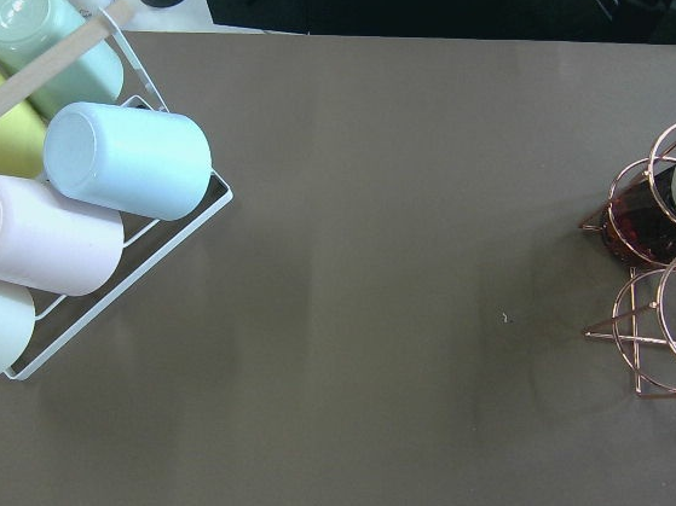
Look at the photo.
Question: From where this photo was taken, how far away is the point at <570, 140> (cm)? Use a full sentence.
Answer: The camera depth at the point at <570, 140> is 49.6 centimetres.

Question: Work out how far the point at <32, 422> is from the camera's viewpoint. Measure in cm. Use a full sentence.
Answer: The camera sees the point at <32, 422> at a depth of 43.0 centimetres.

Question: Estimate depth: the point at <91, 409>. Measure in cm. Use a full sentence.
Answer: The estimated depth of the point at <91, 409> from the camera is 43.3 centimetres.

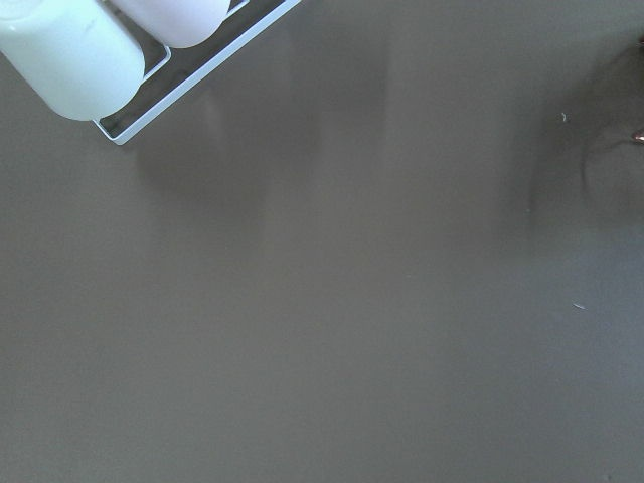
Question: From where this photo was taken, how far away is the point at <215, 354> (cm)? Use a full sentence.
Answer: The camera depth at the point at <215, 354> is 38.5 centimetres.

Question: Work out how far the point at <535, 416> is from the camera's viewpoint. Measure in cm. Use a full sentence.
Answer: The camera sees the point at <535, 416> at a depth of 38.4 centimetres.

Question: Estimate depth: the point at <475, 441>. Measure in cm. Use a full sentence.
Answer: The estimated depth of the point at <475, 441> from the camera is 38.1 centimetres.

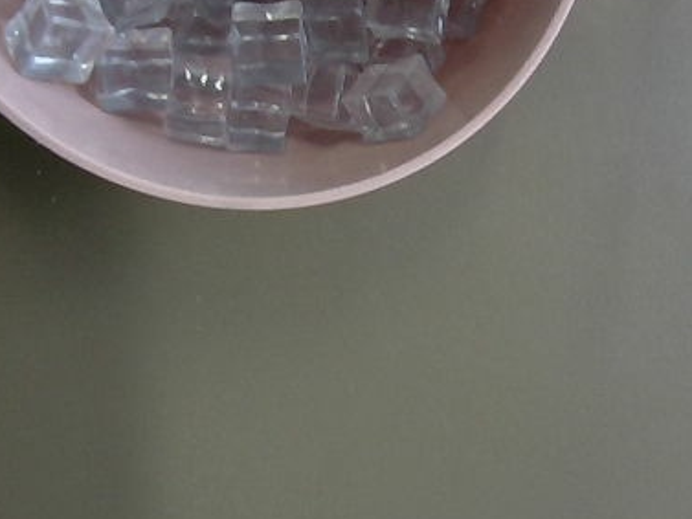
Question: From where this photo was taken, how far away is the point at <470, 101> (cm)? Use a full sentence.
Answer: The camera depth at the point at <470, 101> is 28.1 centimetres.

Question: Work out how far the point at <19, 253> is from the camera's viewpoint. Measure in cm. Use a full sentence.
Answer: The camera sees the point at <19, 253> at a depth of 33.8 centimetres.

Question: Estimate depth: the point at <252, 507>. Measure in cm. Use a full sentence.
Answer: The estimated depth of the point at <252, 507> from the camera is 35.9 centimetres.

